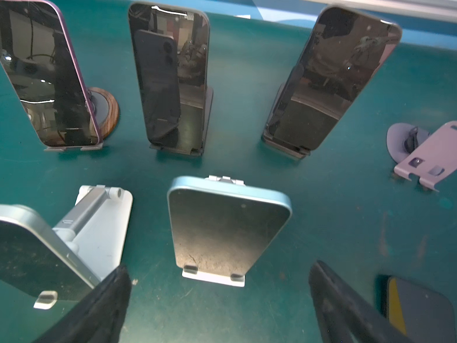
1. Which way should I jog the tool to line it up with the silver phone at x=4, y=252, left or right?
Looks like left.
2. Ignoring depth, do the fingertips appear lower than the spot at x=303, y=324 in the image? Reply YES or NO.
NO.
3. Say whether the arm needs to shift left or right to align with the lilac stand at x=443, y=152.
Should be right.
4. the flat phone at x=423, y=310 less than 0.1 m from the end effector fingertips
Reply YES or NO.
NO
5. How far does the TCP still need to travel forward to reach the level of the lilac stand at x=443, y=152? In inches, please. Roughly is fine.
7 in more.
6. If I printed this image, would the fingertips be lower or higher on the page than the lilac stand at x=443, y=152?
In the image, the fingertips appear lower than the lilac stand at x=443, y=152.
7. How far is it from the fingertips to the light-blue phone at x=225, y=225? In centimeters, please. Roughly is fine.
About 4 cm from the light-blue phone at x=225, y=225.
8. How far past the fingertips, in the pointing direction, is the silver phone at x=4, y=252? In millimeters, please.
I'd say 24 mm.
